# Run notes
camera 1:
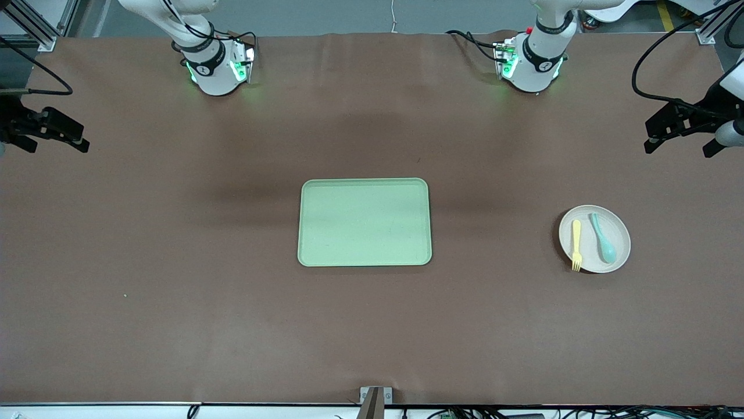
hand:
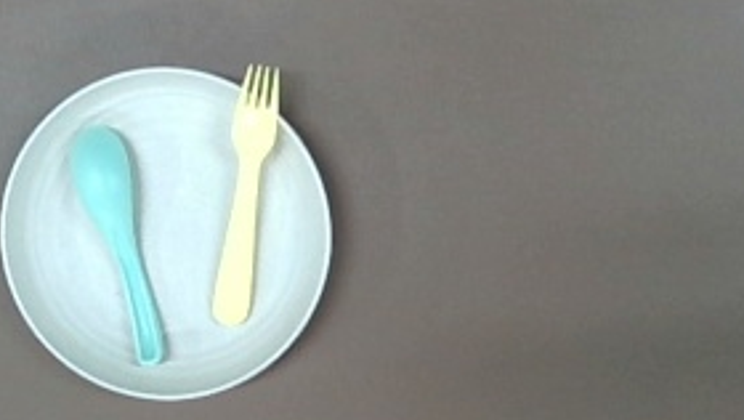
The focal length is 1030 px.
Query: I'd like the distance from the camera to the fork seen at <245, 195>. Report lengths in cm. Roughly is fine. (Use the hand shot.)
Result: 61 centimeters.
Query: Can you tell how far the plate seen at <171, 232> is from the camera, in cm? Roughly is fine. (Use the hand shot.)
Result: 63 centimeters.
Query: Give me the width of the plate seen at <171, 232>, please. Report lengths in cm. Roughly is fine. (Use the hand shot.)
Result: 20 centimeters.
